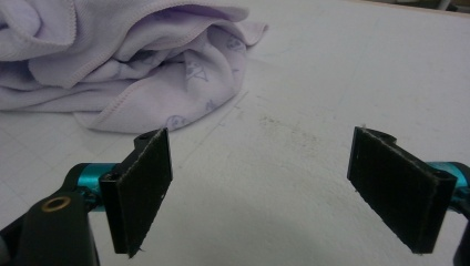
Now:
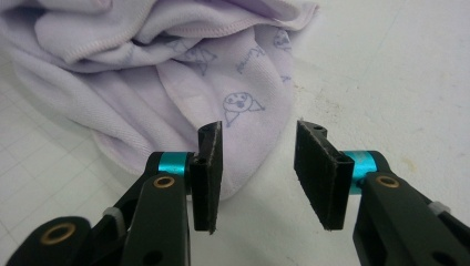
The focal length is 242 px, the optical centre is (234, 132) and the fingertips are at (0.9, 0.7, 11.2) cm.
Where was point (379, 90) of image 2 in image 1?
[356, 118]
